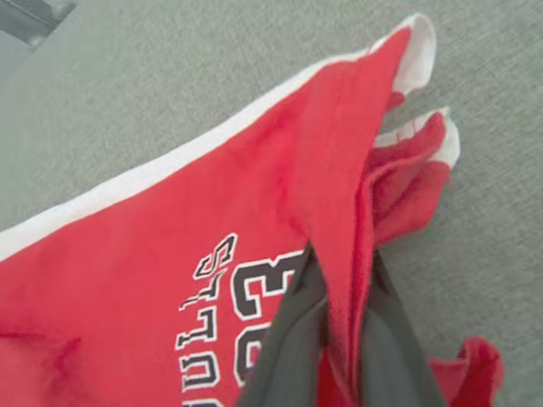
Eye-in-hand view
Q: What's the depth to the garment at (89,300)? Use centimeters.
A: Roughly 19.0 centimeters from the viewpoint.
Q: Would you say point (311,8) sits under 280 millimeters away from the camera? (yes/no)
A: Yes.
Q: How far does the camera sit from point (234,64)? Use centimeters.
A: Depth: 19.0 centimeters.
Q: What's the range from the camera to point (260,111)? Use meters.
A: It's 0.169 meters away.
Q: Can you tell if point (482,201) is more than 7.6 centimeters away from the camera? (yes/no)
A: Yes.
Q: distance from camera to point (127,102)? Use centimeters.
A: Its depth is about 22.7 centimeters.
